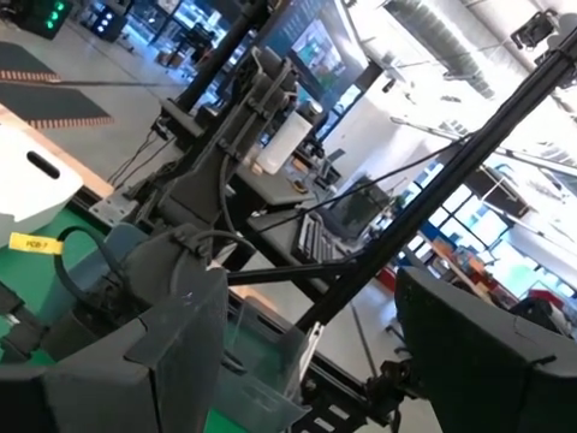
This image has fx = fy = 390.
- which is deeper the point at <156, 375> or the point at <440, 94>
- The point at <440, 94>
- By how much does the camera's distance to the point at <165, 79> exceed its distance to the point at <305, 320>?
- 14.0 ft
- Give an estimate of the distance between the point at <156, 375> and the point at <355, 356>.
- 11.0 ft
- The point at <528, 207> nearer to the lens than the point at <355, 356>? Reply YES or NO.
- NO
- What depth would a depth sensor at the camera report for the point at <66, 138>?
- 8.5 ft
